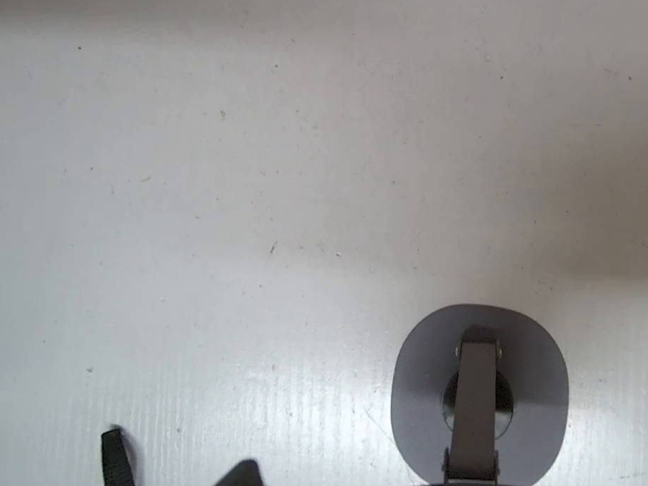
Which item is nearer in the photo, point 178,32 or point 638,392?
point 638,392

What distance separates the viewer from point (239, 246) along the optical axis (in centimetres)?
25.4

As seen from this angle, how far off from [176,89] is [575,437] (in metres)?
0.251

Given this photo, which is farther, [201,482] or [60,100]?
[60,100]

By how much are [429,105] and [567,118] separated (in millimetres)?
67

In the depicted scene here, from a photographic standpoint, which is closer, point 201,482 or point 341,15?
point 341,15

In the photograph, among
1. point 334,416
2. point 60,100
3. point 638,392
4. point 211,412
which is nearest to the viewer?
point 638,392

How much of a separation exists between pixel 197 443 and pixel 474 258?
0.158m

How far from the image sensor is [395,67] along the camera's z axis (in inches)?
9.00

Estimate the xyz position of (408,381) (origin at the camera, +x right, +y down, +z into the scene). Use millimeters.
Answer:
(42, 61, 225)

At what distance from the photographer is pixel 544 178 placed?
0.204 metres

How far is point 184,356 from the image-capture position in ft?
0.861

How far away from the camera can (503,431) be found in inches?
8.27

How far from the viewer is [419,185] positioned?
22.4 centimetres

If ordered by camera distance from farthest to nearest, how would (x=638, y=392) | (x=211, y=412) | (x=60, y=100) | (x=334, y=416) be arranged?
(x=60, y=100), (x=211, y=412), (x=334, y=416), (x=638, y=392)

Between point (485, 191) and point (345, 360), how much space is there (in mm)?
101

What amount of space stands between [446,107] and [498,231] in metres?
0.061

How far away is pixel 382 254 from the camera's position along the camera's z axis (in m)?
0.230

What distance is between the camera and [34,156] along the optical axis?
11.47 inches

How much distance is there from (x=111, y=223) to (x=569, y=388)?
0.778ft

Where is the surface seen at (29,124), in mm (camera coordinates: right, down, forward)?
(-142, -58, 293)

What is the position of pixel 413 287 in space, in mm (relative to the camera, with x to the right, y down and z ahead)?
(44, 20, 225)

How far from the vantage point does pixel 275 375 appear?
24.7cm
